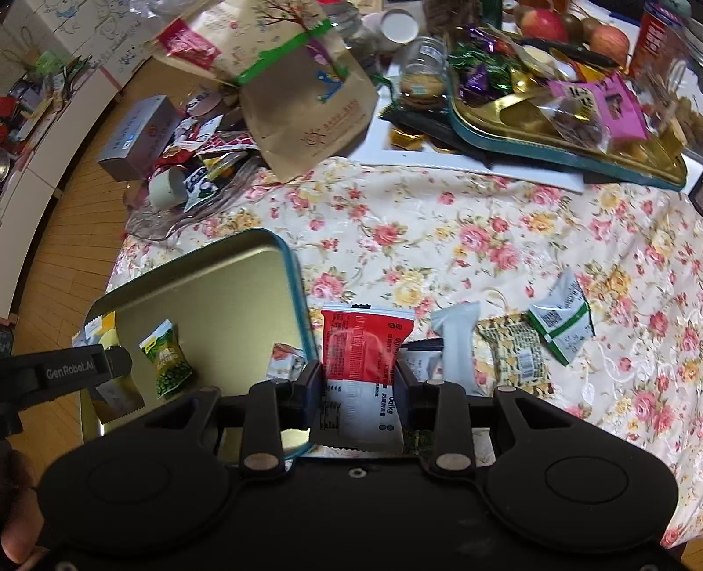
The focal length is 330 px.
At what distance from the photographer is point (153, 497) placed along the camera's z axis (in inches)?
1.54

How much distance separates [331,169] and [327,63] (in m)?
0.116

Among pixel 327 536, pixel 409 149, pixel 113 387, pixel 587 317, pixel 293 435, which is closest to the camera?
pixel 327 536

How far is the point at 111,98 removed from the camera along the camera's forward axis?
123.4 cm

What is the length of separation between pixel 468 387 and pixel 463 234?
13.1cm

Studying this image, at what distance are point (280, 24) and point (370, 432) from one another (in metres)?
0.345

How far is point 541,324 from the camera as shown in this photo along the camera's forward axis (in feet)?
0.692

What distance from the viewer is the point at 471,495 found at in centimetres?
4.7

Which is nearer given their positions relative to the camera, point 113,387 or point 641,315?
point 113,387

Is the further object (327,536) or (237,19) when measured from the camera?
(237,19)

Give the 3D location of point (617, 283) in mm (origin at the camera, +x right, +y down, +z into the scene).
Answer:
(228, -4, 225)

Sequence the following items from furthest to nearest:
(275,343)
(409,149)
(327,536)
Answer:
(409,149) > (275,343) > (327,536)

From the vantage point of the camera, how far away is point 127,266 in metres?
0.341

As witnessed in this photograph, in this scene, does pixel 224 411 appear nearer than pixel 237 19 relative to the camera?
Yes

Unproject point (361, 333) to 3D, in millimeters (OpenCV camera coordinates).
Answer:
(0, 19, 140)

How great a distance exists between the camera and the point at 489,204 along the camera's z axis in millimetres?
278

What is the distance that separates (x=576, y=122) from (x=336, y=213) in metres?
0.234

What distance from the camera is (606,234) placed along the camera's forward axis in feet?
0.782

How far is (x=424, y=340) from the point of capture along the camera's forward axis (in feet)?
0.773

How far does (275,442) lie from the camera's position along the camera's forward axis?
6.3 centimetres

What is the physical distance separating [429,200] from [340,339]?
0.193m

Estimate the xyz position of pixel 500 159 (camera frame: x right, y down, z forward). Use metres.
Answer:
(0.130, -0.120, 0.268)

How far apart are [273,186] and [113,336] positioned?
22.9 cm
